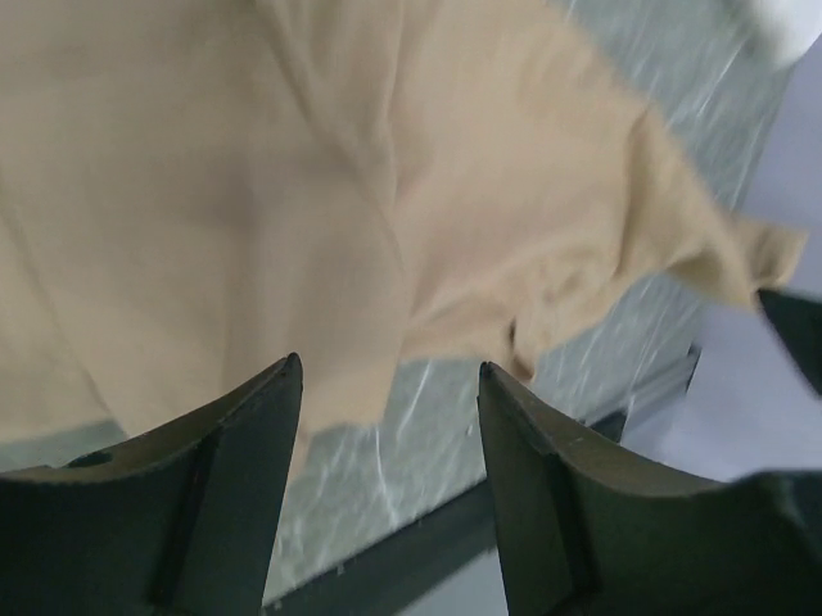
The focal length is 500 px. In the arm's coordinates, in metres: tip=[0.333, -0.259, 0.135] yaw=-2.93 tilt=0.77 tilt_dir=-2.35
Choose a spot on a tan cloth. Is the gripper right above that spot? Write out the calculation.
Tan cloth: pixel (357, 185)
Going straight down, the gripper lands at: (234, 251)
Error right in the image: about 0.068 m
Error up in the image: about 0.021 m
Image right, in the arm's axes = (cos(yaw), sin(yaw)) = (cos(-2.93), sin(-2.93)) = (-0.978, -0.210)
Image up, in the arm's axes = (-sin(yaw), cos(yaw)) = (0.210, -0.978)
Move = error right * image right + error up * image up = 0.068 * (-0.978, -0.210) + 0.021 * (0.210, -0.978) = (-0.062, -0.035) m
Target = tip + move = (0.333, -0.259) + (-0.062, -0.035) = (0.271, -0.294) m
Distance to move = sqrt((-0.062)^2 + (-0.035)^2) = 0.071 m
Lined up (within 0.02 m)? 0.071 >= 0.02, so no
